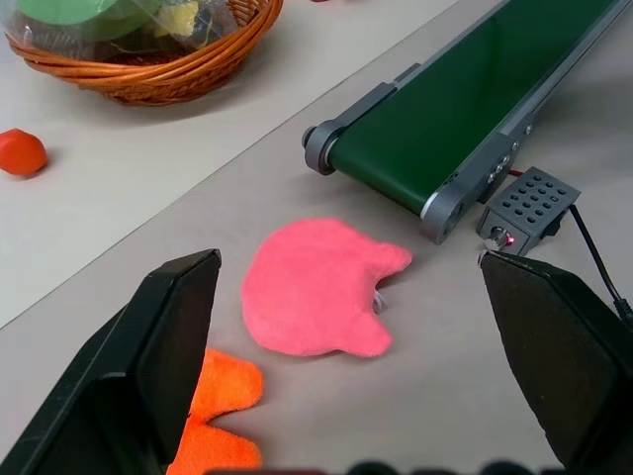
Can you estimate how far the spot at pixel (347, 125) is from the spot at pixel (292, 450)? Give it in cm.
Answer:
21.1 cm
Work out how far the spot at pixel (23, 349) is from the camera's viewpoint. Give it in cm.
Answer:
26.5 cm
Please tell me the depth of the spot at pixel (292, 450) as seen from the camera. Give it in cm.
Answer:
21.5 cm
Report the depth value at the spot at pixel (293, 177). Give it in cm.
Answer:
34.1 cm
